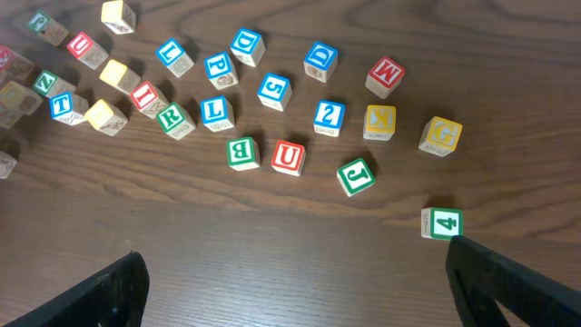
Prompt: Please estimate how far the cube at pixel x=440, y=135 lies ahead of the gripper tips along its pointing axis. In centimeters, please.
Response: approx. 22.0 cm

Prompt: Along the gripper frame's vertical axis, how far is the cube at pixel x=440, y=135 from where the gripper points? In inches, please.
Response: down: 1.2 in

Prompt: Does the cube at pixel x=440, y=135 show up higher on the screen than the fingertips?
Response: yes

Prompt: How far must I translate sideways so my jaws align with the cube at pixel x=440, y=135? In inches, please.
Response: right: 6.2 in

